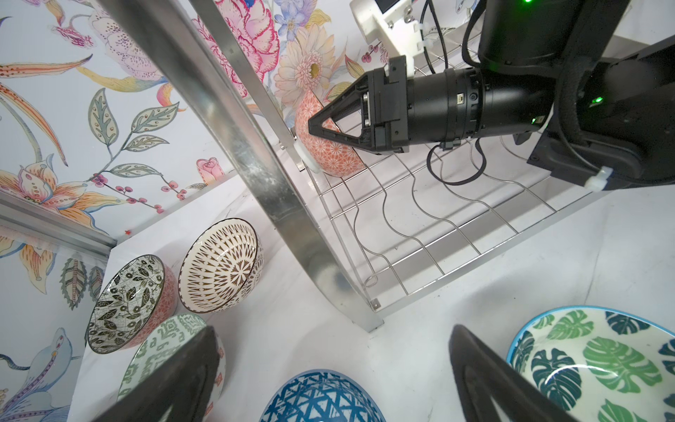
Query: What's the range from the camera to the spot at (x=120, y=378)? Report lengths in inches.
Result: 12.7 inches
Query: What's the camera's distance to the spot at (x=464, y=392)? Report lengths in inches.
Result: 3.3 inches
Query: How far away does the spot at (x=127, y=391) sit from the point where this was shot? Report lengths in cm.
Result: 25.4 centimeters
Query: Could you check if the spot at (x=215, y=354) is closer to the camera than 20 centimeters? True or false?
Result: true
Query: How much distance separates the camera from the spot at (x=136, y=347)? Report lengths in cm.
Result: 33.9 centimeters
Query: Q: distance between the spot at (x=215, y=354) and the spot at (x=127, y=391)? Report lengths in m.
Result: 0.272 meters
